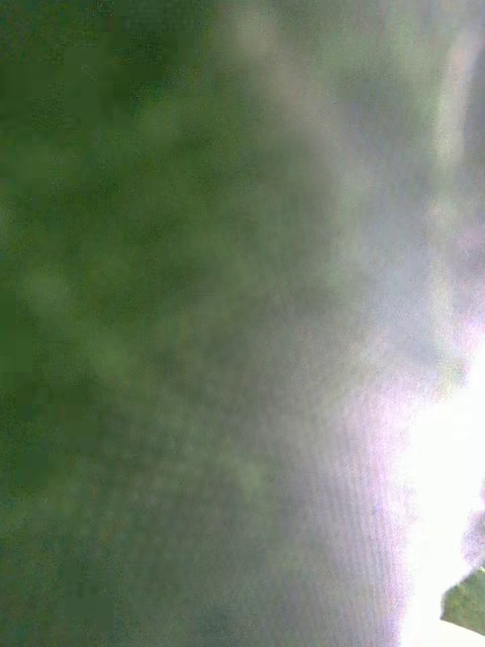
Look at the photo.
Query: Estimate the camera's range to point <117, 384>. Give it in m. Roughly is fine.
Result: 0.09 m
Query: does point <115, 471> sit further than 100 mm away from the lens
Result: no
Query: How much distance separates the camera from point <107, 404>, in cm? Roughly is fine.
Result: 9 cm
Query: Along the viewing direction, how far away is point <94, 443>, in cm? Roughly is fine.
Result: 9 cm
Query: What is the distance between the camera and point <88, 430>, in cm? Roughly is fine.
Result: 9 cm
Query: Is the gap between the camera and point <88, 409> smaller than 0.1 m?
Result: yes
